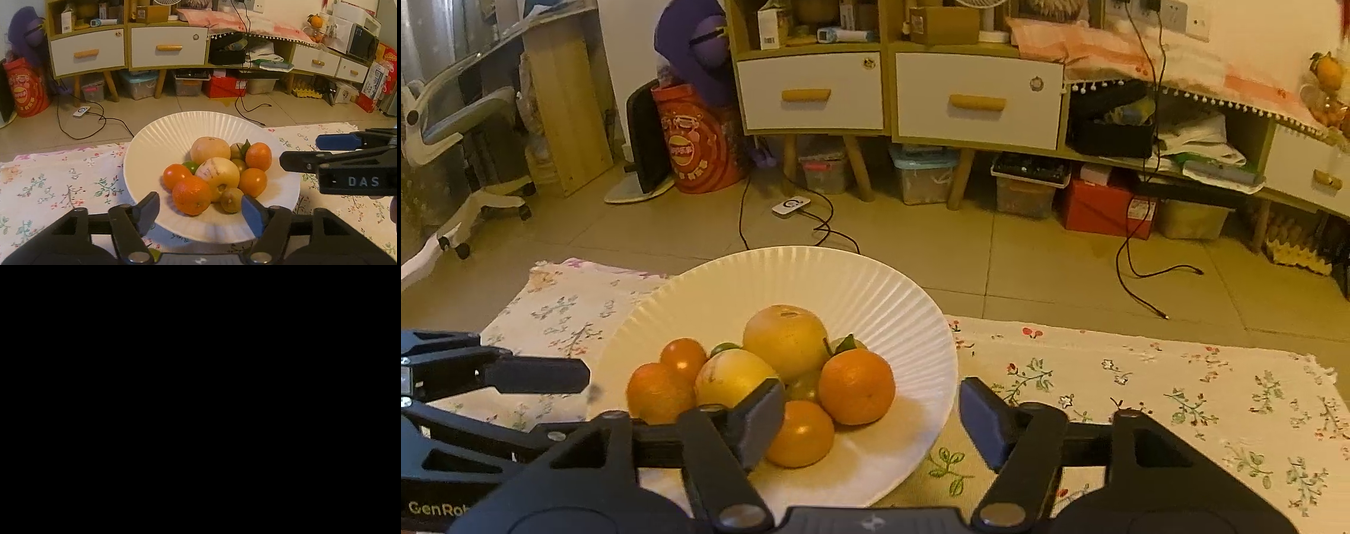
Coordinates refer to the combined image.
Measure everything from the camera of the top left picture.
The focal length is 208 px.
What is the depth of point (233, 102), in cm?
112.6
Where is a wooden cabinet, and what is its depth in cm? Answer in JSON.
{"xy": [120, 45], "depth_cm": 80.8}
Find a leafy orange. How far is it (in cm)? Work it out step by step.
Pixel: (258, 156)
Edges: (245, 153), (272, 159)
Size in the image = √((272 - 245)² + (159 - 153)²) = 28 px
Real size ≈ 3.4 cm
Distance = focal length × real size / size in the image = 208 × 3.4 / 28 = 25.3 cm
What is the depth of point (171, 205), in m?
0.206
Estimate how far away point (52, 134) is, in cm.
77.8
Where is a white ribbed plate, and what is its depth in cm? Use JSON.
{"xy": [162, 148], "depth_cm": 27.0}
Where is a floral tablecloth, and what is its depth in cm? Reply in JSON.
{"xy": [54, 182], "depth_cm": 22.8}
